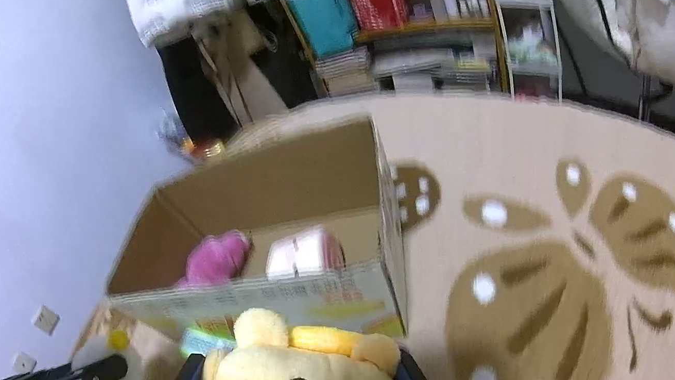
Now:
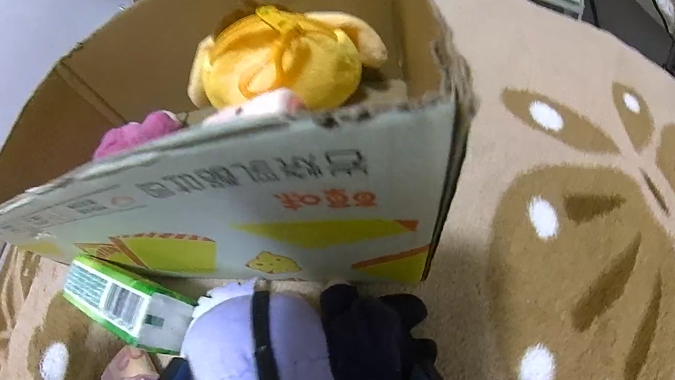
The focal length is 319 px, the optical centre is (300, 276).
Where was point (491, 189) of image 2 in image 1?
[449, 276]
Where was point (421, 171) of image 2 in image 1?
[374, 284]
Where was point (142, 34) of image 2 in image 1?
[220, 180]
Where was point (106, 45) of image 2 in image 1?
[193, 183]
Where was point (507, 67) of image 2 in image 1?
[469, 178]
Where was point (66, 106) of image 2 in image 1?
[162, 223]
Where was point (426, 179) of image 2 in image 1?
[377, 286]
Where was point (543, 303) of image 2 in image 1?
[484, 342]
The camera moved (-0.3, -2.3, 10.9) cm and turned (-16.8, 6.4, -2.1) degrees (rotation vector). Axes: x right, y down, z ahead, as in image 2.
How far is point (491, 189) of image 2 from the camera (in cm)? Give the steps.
In image 1: (449, 276)
Lens distortion: too large to triangulate
Depth: about 14.3 cm
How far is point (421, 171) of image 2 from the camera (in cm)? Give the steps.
In image 1: (374, 284)
Lens distortion: too large to triangulate
Depth: about 5.9 cm
